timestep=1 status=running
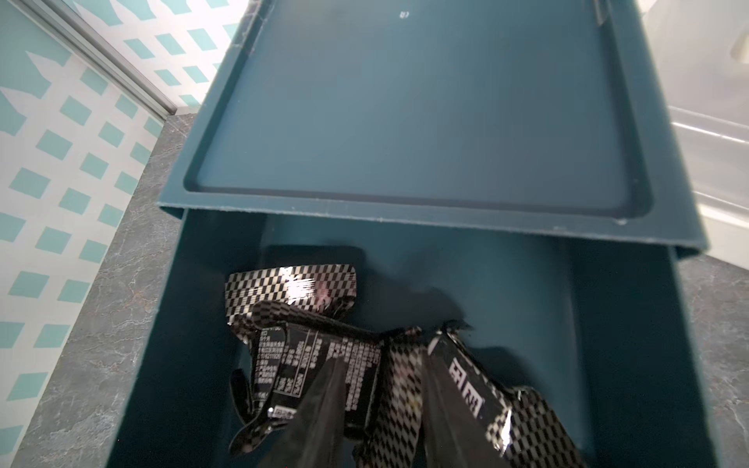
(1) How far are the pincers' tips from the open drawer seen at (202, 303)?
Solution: Around 8.9 centimetres
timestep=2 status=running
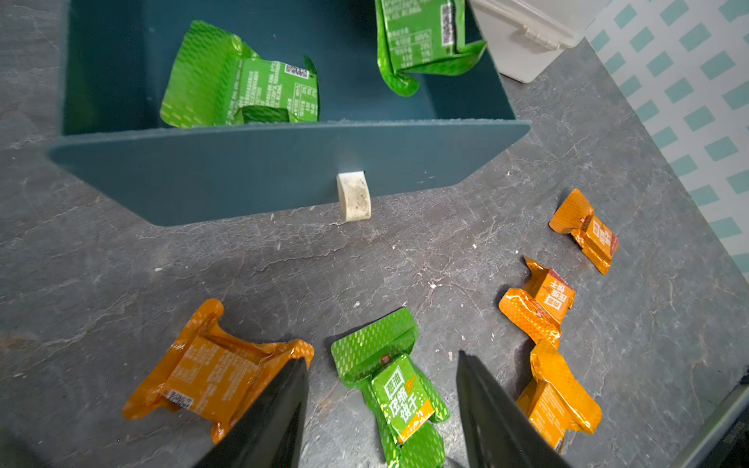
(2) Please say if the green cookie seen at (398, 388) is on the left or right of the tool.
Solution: Right
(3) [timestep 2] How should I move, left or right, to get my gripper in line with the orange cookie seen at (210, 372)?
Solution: Left
